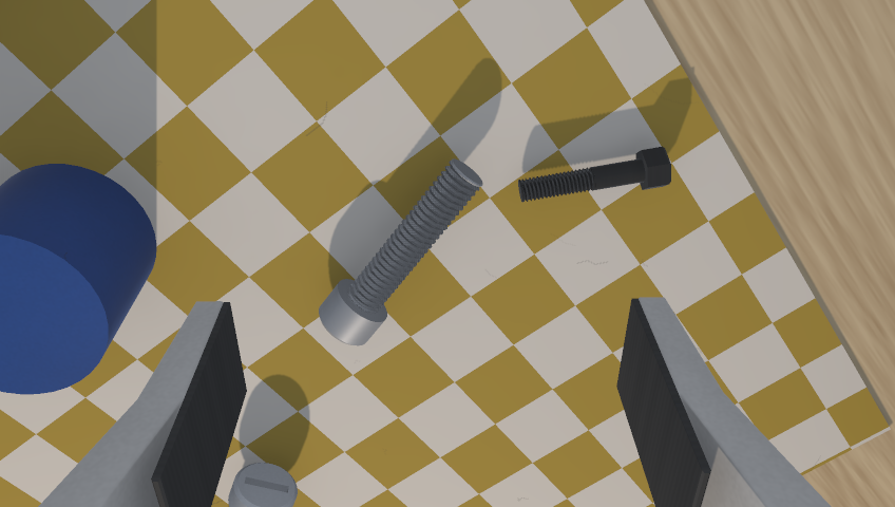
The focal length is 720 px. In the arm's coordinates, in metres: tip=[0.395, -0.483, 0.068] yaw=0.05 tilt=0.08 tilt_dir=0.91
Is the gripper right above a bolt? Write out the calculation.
Bolt: pixel (397, 258)
Spot straight below the gripper: (420, 215)
Gap right in the image: about -0.006 m
Gap up in the image: about -0.010 m
Image right, in the arm's axes = (cos(yaw), sin(yaw)) = (cos(0.05), sin(0.05)) = (0.999, 0.050)
Image up, in the arm's axes = (-sin(yaw), cos(yaw)) = (-0.050, 0.999)
Move = gap right * image right + gap up * image up = -0.006 * (0.999, 0.050) + (-0.010) * (-0.050, 0.999) = (-0.005, -0.010) m
New position = tip + move = (0.395, -0.483) + (-0.005, -0.010) = (0.390, -0.493) m
Length of the move = sqrt((-0.005)^2 + (-0.010)^2) = 0.011 m
Lined up (within 0.02 m)? 0.011 < 0.02, so yes
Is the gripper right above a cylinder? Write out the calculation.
Cylinder: pixel (65, 273)
Spot straight below the gripper: (420, 215)
Gap right in the image: about -0.073 m
Gap up in the image: about 0.003 m
Image right, in the arm's axes = (cos(yaw), sin(yaw)) = (cos(0.05), sin(0.05)) = (0.999, 0.050)
Image up, in the arm's axes = (-sin(yaw), cos(yaw)) = (-0.050, 0.999)
Move = gap right * image right + gap up * image up = -0.073 * (0.999, 0.050) + 0.003 * (-0.050, 0.999) = (-0.073, -0.001) m
New position = tip + move = (0.395, -0.483) + (-0.073, -0.001) = (0.322, -0.484) m
Length of the move = sqrt((-0.073)^2 + (-0.001)^2) = 0.073 m
Lined up (within 0.02 m)? 0.073 >= 0.02, so no
